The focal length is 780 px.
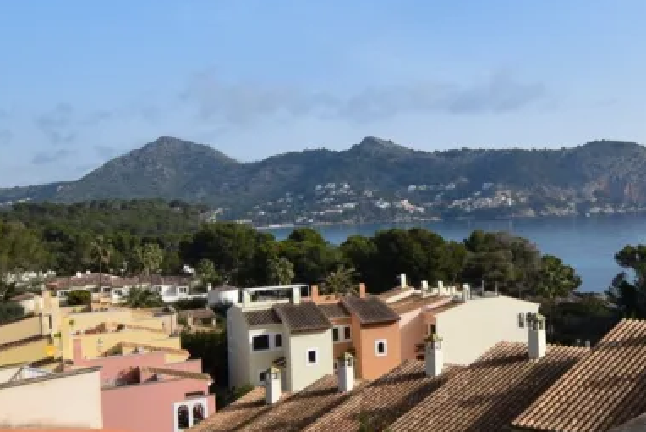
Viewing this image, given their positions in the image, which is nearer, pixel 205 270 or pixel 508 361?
pixel 508 361

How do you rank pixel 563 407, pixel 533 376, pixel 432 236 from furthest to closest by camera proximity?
pixel 432 236
pixel 533 376
pixel 563 407

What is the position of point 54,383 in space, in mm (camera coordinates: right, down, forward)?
(-3301, 2161, 10972)

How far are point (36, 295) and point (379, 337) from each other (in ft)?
110

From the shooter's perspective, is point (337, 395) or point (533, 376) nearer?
point (533, 376)

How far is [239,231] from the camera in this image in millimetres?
77779

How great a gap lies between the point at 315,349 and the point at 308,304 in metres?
3.30

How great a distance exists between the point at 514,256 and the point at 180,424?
156 ft

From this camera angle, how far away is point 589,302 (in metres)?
52.4

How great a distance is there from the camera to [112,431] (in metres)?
11.4

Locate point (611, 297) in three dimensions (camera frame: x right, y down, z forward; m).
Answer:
(19.68, 5.62, 50.73)

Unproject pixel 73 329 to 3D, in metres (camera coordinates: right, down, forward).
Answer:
(-10.86, 5.20, 38.71)

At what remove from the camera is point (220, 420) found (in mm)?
24317

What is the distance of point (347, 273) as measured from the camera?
61947 millimetres

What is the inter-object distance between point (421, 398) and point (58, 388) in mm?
9659

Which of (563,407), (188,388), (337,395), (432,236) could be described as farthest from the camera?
(432,236)

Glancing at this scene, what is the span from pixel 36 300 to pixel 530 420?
48437 millimetres

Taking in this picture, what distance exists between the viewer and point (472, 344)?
35.5m

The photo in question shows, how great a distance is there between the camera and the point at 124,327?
1672 inches

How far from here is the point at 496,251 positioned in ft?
222

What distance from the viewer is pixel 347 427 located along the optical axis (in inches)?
711

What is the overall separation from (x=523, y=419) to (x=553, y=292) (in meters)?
47.6
